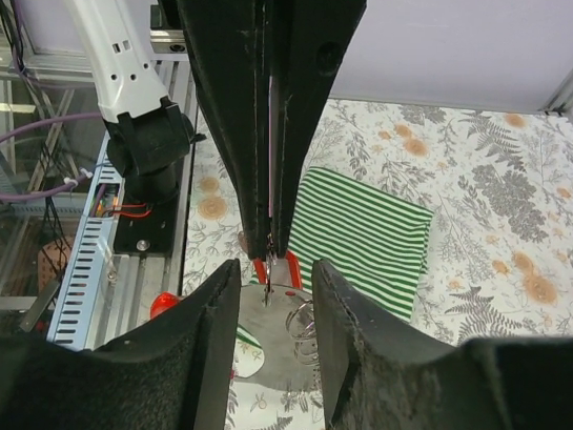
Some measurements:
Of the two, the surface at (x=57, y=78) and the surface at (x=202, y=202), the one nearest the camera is the surface at (x=202, y=202).
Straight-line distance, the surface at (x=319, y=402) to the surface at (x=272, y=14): 0.40 meters.
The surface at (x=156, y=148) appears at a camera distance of 0.44 meters.
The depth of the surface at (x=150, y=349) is 0.07 meters.
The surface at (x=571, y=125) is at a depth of 0.79 meters.
